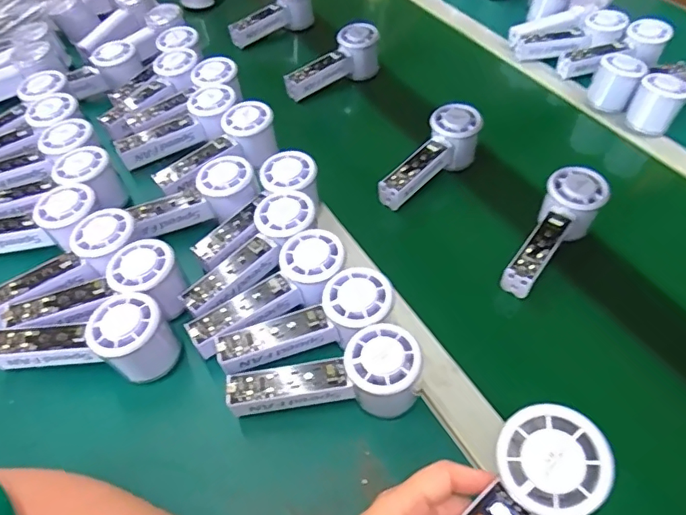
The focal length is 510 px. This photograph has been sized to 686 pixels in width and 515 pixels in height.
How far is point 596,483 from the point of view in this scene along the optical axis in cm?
26.3

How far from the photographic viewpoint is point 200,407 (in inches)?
16.39

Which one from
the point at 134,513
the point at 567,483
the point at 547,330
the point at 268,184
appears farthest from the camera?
the point at 547,330

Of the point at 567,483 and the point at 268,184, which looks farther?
the point at 268,184

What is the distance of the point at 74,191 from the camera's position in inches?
19.48

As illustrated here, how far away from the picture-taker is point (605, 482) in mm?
262

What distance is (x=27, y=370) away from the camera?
17.23 inches

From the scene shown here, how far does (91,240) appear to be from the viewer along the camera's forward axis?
1.507 feet

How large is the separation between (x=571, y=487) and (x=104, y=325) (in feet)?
1.132

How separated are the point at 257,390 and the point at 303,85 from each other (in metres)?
0.460

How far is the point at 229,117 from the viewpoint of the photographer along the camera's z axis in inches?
22.82

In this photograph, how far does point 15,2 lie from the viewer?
2.533ft

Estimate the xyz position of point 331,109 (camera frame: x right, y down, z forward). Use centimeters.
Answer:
(-1.7, -22.9, 79.0)

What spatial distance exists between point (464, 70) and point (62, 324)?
0.769m

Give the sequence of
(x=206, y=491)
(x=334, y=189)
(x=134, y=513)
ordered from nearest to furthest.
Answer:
(x=134, y=513)
(x=206, y=491)
(x=334, y=189)

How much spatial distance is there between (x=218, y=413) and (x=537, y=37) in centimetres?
70.1

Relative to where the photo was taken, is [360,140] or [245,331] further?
[360,140]

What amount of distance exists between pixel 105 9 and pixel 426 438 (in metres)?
0.816

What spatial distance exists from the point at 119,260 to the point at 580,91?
65.3 cm

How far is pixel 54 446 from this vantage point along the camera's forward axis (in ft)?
1.309

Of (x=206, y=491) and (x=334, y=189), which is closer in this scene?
(x=206, y=491)

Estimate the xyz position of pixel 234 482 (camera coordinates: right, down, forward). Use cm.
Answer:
(-8.2, 16.9, 38.0)

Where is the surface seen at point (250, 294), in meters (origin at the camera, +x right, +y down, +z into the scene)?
(-0.081, 0.032, 0.446)
